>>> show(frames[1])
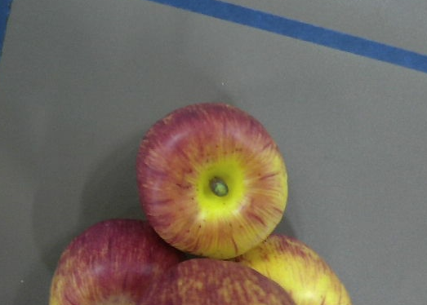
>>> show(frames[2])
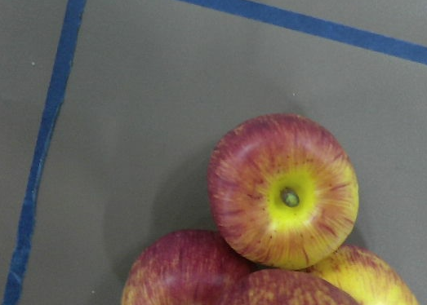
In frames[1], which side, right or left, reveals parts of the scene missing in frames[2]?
right

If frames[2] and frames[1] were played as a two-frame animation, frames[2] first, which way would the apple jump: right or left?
left

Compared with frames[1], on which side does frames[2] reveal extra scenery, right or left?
left

